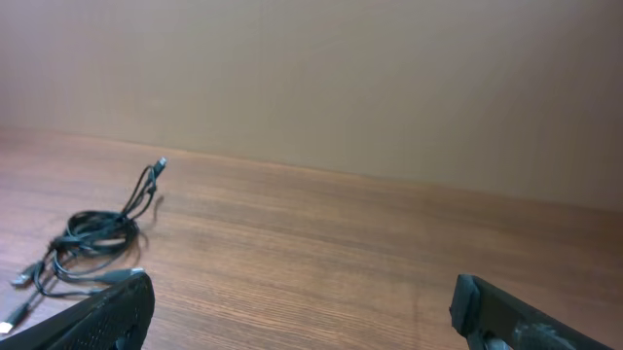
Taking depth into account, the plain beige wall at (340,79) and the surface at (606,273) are 47 cm apart.
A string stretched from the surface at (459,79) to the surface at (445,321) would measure 39 cm.
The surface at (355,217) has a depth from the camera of 49 cm.
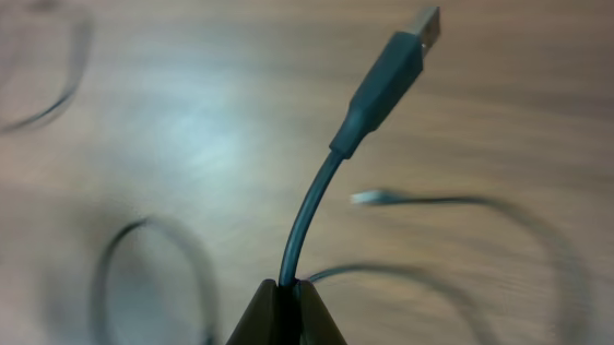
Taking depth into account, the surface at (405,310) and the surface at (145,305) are 22 cm apart.
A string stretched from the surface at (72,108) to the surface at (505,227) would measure 42 cm.
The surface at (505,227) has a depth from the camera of 24 cm.
